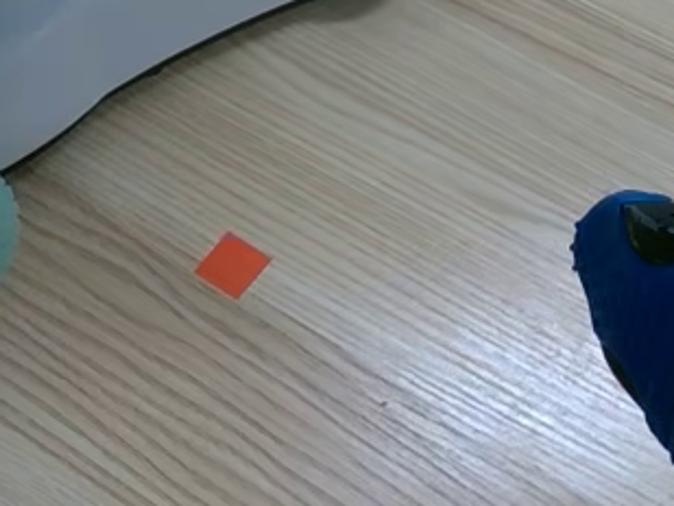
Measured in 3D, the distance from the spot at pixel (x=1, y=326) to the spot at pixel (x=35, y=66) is 8.6 centimeters.
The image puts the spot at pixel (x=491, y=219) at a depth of 31.9 centimeters.
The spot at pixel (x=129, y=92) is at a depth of 32.9 centimeters.
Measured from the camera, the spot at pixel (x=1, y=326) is 28.6 centimeters away.
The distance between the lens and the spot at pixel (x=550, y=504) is 27.5 centimeters.
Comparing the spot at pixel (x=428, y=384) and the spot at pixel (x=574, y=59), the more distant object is the spot at pixel (x=574, y=59).
